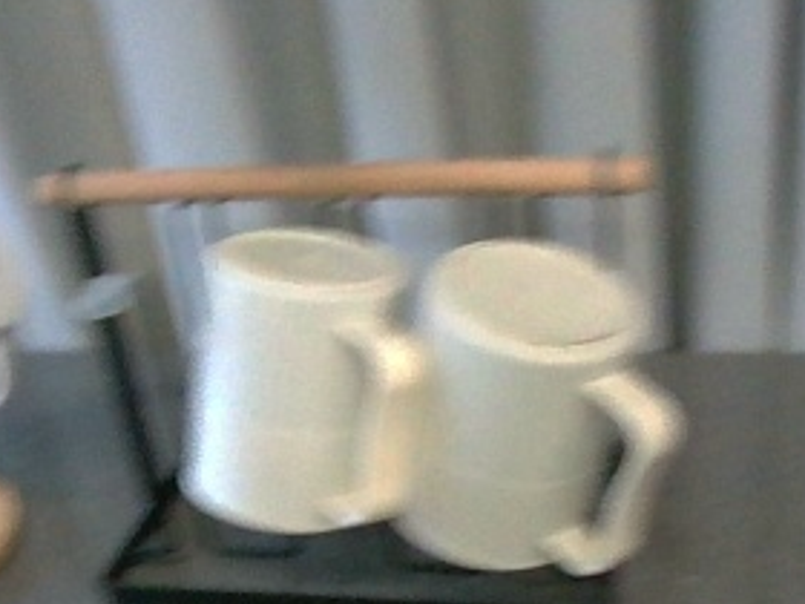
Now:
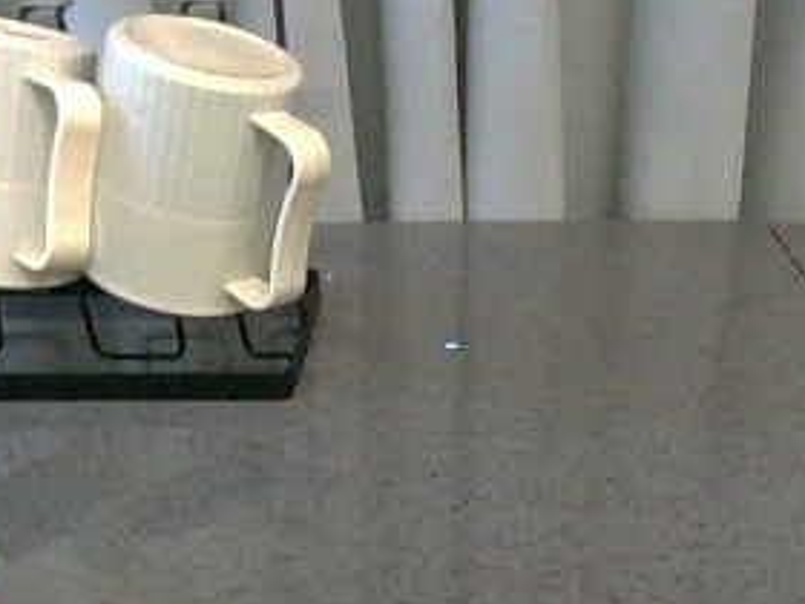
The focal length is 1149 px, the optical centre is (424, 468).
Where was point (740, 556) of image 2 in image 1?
out of view
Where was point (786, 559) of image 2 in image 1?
out of view
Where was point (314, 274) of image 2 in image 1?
hidden
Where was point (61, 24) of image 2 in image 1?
[365, 223]
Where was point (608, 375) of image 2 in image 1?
out of view
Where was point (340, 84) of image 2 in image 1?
[645, 211]
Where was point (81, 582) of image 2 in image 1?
out of view
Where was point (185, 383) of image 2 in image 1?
out of view
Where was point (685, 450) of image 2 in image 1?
out of view
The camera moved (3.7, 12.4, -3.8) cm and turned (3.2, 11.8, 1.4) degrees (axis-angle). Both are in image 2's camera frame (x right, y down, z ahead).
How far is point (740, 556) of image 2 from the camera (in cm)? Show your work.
Same point in image 1: out of view, so can't triangulate
Estimated depth ≈ 40.0 cm
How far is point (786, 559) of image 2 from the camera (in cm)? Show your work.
Same point in image 1: out of view, so can't triangulate
Estimated depth ≈ 39.8 cm
